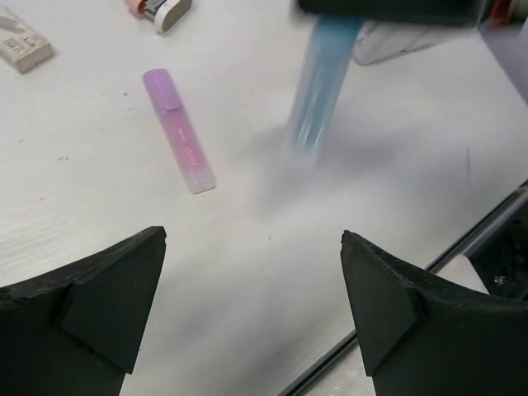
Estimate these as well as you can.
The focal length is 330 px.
Question: Please say distance from gripper finger tip until the small white staple box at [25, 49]. (in centimeters) No need to be exact.
Answer: 24 centimeters.

